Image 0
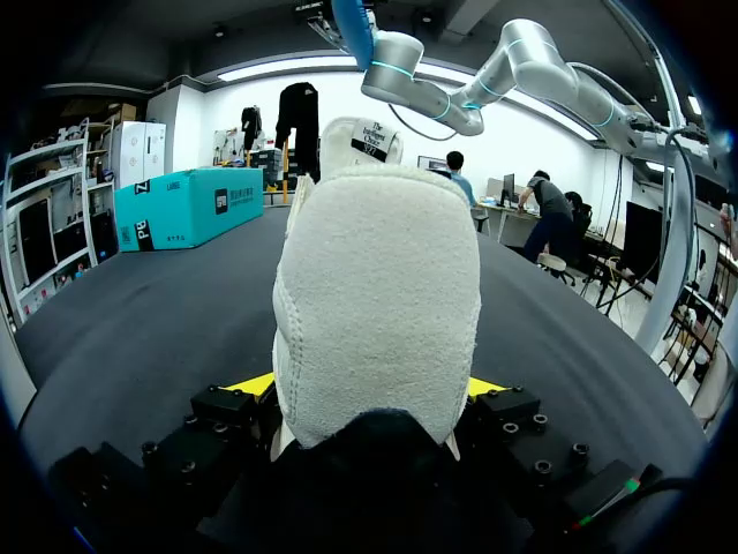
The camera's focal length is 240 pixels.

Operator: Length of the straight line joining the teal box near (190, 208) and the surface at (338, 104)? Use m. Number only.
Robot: 3.18
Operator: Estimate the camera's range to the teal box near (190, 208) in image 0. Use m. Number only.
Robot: 0.36
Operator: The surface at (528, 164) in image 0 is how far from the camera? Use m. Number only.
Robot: 2.91
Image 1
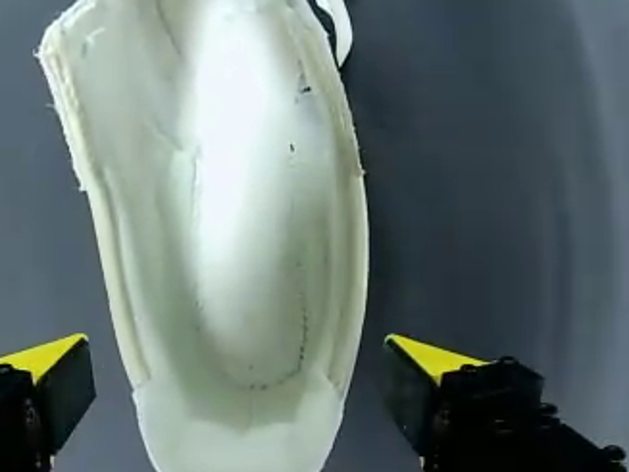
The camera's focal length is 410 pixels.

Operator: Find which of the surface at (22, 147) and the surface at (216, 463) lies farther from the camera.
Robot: surface at (22, 147)
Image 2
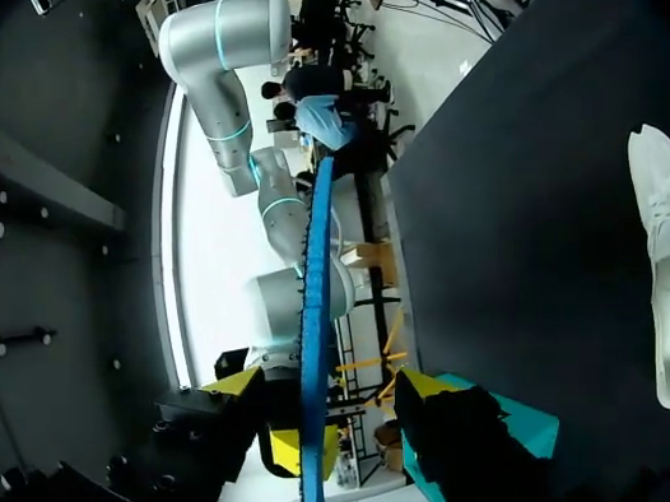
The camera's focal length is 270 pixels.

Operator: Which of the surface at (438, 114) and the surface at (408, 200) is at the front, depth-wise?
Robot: surface at (438, 114)
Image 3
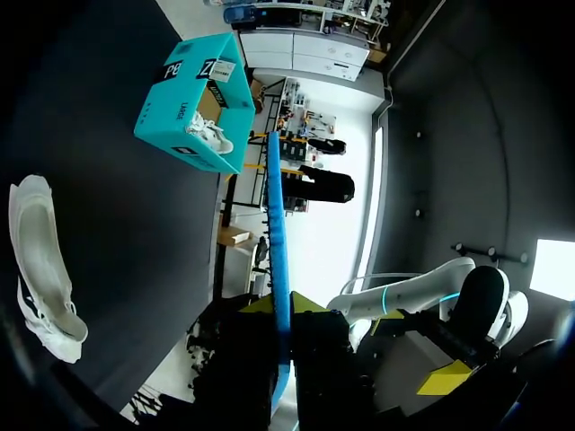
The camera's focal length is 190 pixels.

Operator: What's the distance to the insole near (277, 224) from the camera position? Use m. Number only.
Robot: 0.08
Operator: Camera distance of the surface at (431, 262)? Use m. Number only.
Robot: 2.13
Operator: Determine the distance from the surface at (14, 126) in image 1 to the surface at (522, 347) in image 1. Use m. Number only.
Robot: 0.31
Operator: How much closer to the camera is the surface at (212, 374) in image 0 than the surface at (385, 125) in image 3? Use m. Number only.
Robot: 2.76
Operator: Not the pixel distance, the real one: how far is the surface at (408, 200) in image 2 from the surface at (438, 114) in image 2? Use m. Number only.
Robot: 0.31
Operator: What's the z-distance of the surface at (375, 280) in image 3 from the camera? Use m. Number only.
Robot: 2.93
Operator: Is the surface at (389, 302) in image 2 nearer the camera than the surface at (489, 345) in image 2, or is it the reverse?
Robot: surface at (489, 345) in image 2
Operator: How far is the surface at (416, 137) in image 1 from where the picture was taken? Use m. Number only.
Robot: 0.19
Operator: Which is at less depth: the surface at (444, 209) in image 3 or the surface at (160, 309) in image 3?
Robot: surface at (160, 309) in image 3
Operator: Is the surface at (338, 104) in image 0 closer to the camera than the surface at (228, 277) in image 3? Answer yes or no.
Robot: Yes.
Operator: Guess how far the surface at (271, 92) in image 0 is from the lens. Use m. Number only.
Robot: 2.47
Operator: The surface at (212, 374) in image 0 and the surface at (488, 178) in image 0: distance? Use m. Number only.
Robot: 3.83
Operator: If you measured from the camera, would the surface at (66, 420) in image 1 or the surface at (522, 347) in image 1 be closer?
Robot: surface at (66, 420) in image 1
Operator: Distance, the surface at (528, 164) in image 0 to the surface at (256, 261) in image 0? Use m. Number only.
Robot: 4.19
